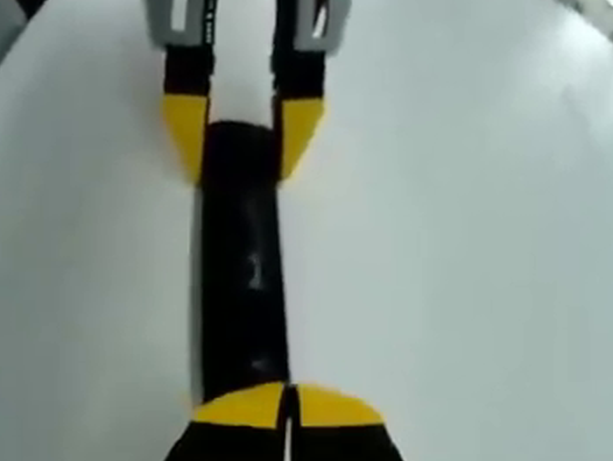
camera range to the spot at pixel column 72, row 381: 131 millimetres.
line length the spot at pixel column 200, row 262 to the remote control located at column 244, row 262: 25 millimetres.
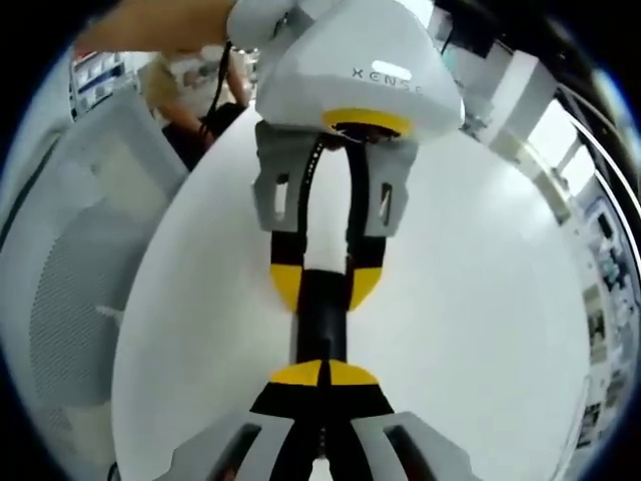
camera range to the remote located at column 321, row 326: 155 millimetres.
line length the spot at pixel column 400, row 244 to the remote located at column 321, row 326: 128 millimetres.
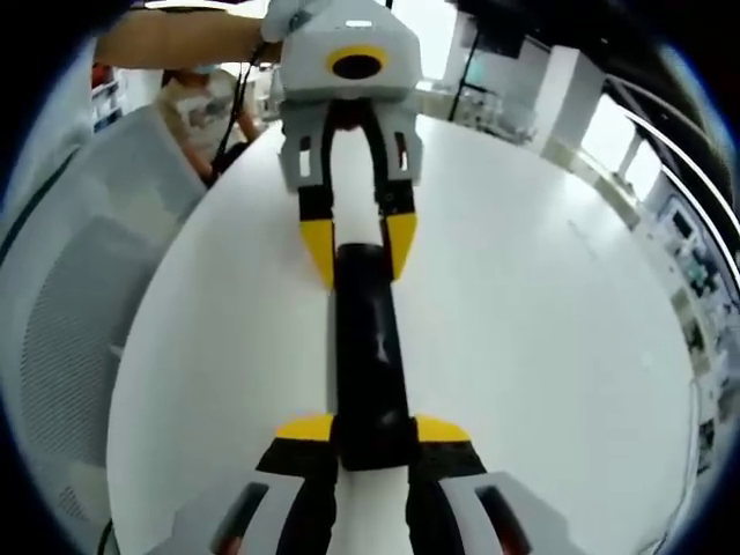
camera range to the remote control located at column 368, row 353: 128 millimetres.
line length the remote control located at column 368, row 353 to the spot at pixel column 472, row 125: 2523 millimetres.
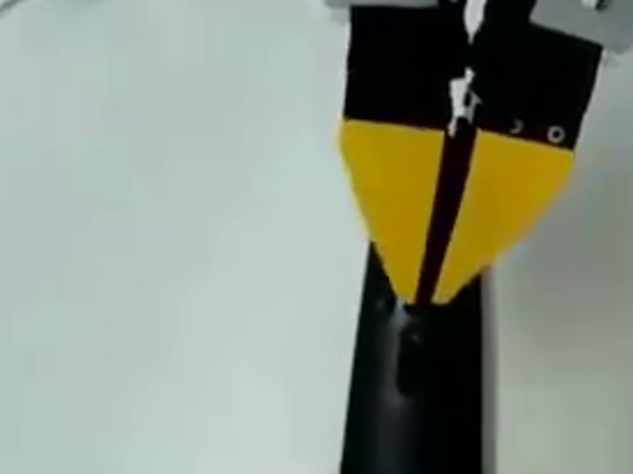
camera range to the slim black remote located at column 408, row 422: 127 millimetres.
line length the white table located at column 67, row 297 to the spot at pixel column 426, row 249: 164 millimetres.
